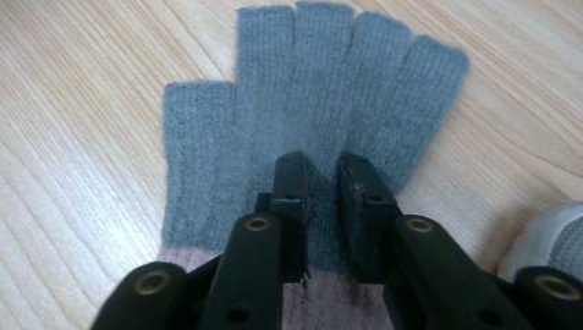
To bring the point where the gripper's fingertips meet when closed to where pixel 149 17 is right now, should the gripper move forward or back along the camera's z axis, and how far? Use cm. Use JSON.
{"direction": "forward", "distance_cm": 2.3}

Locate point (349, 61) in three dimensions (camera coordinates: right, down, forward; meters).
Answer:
(0.020, -0.034, 0.099)

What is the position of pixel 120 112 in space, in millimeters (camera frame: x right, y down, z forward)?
(-72, -22, 125)

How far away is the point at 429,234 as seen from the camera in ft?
0.210

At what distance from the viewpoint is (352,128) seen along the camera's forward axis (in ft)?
0.310

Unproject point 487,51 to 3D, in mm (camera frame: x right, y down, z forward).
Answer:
(85, -49, 129)

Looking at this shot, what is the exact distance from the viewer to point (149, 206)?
4.52 inches

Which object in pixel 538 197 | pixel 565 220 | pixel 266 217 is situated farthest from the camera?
pixel 538 197

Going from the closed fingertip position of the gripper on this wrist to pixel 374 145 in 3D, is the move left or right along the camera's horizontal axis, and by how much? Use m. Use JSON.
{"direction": "right", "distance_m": 0.017}

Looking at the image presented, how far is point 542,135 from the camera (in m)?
0.119

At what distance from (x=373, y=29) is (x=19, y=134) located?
0.479ft

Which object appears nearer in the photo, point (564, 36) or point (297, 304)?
point (297, 304)

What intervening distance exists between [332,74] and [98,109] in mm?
99

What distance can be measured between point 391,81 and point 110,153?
4.35 inches

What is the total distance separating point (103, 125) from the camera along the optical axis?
12.3cm

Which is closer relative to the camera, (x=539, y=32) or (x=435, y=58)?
(x=435, y=58)

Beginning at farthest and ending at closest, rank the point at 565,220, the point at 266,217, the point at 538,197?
the point at 538,197
the point at 565,220
the point at 266,217

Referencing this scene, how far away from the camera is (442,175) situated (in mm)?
116

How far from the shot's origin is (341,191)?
0.288 feet

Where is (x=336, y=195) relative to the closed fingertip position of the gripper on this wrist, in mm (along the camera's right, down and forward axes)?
(5, 3, -20)

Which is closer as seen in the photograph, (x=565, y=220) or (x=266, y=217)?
(x=266, y=217)

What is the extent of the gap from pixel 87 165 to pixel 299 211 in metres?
0.097

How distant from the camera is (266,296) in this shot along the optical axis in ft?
0.164

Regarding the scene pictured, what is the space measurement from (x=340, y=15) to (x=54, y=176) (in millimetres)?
126

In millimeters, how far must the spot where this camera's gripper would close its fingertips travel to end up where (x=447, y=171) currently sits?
53

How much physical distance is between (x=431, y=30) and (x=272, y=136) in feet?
0.301

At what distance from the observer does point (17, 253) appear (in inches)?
4.39
